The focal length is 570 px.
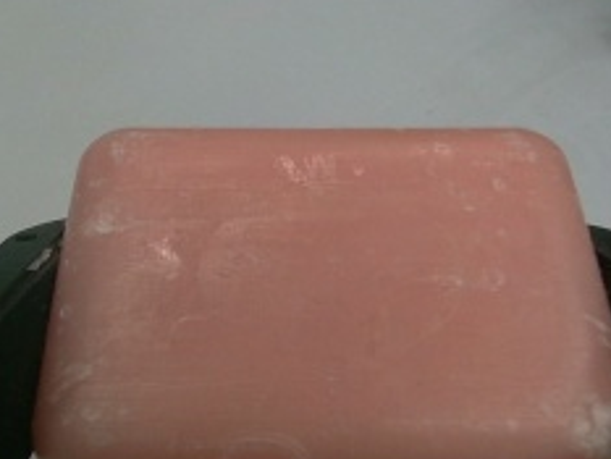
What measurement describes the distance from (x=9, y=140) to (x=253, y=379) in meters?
0.140

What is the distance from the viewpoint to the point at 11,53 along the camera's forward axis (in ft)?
0.617

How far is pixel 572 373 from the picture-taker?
0.072 metres

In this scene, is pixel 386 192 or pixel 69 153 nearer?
pixel 386 192

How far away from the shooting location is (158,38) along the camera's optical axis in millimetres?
200

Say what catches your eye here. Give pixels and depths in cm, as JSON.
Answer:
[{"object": "pink soap bar", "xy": [334, 308], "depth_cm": 7.4}]

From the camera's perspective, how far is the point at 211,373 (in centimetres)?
6.9

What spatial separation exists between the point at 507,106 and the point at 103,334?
0.172 meters

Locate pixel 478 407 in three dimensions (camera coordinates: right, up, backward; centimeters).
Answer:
(2.0, -2.1, -7.0)

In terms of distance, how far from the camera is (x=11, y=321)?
68mm

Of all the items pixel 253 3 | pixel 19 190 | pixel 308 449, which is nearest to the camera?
pixel 308 449

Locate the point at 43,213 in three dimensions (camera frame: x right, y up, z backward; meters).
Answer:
(-0.076, 0.005, -0.159)

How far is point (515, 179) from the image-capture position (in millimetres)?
84

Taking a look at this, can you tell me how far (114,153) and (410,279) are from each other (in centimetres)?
4.6

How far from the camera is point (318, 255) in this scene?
0.252 ft

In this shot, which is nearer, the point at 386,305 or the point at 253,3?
the point at 386,305

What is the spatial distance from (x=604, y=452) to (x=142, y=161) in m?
0.070

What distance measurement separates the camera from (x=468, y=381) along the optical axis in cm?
7.1
